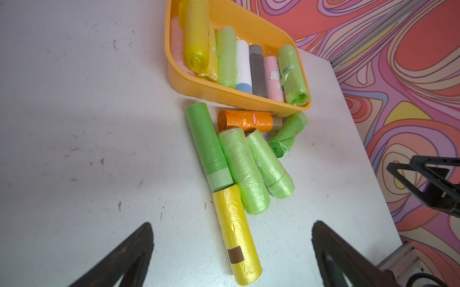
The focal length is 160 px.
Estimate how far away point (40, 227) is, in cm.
17.9
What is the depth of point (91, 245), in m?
0.193
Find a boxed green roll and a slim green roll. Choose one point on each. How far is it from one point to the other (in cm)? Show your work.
Boxed green roll: at (214, 164), depth ≈ 26.7 cm
Slim green roll: at (246, 175), depth ≈ 27.6 cm
Offset in the image plane ≈ 5.7 cm
Depth offset = 27.6 − 26.7 = 0.9 cm
Total distance = √(offset in the image plane² + depth offset²) = √(5.7² + 0.9²) = 5.8 cm
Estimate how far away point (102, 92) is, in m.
0.253
